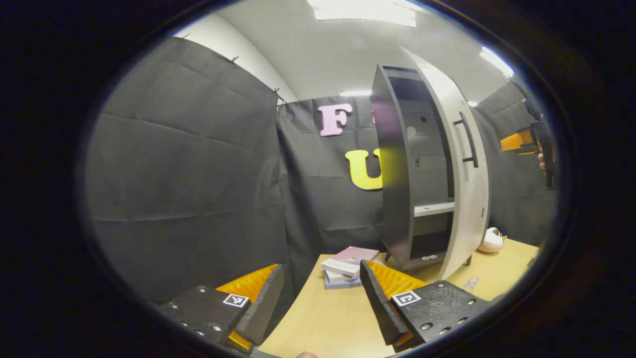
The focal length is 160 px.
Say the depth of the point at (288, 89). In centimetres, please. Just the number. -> 251.5
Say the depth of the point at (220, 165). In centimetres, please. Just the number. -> 65.8
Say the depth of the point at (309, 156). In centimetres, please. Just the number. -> 115.0
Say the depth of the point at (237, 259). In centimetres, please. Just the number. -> 62.2
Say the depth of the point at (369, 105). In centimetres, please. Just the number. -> 119.7
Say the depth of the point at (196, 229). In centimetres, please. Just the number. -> 46.5
